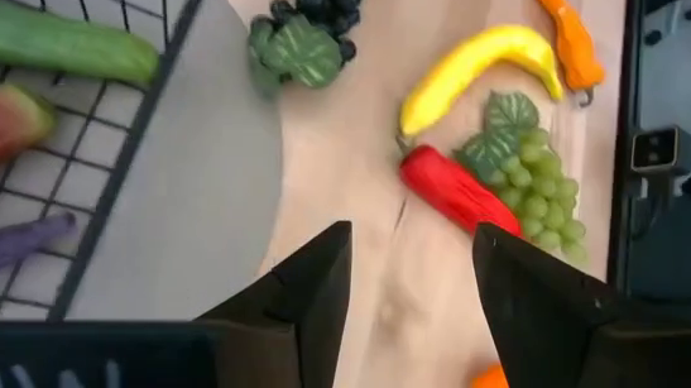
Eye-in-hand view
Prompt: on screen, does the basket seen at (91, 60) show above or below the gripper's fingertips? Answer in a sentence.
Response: In the shot, the basket seen at (91, 60) is above the gripper's fingertips.

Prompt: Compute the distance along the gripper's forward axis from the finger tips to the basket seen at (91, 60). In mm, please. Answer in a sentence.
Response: In the gripper's forward direction, the gap from the tips to the basket seen at (91, 60) measures 160 millimetres.

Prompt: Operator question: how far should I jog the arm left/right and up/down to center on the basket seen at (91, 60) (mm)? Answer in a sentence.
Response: To line the gripper up with the basket seen at (91, 60), it should move 185 millimetres left and 31 millimetres up.

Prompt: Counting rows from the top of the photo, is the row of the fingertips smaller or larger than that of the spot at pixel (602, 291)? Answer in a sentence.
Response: The row number is smaller for the fingertips.

